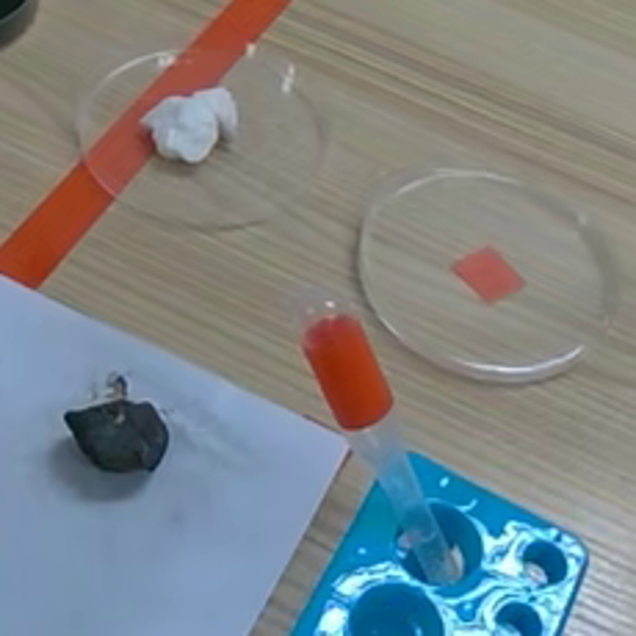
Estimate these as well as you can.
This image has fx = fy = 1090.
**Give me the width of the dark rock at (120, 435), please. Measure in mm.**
26

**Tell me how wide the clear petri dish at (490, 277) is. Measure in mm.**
91

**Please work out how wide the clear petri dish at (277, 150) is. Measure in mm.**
91

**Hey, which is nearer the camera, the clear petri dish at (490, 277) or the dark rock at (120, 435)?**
dark rock

